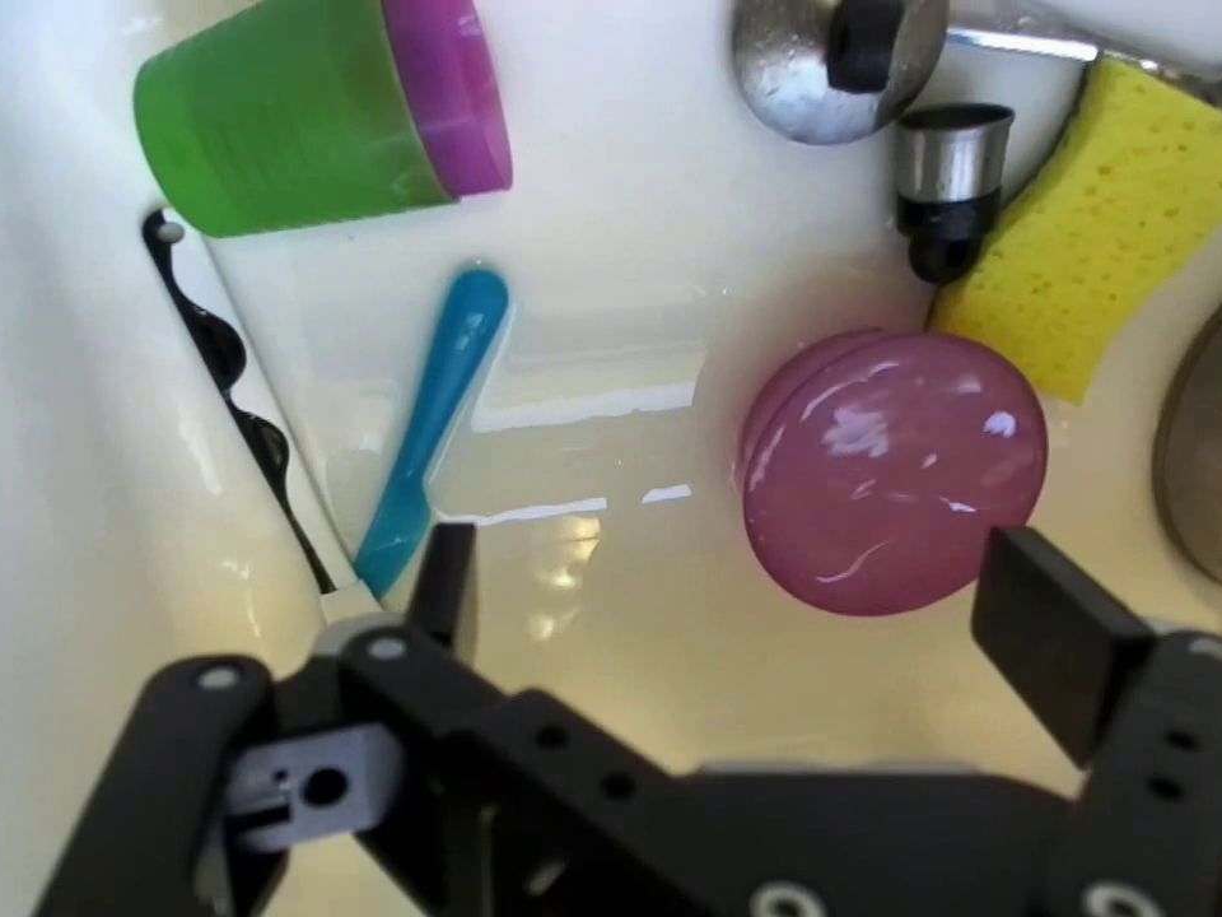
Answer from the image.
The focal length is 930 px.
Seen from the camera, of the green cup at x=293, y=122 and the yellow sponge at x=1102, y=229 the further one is the yellow sponge.
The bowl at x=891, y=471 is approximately 12.1 centimeters in width.
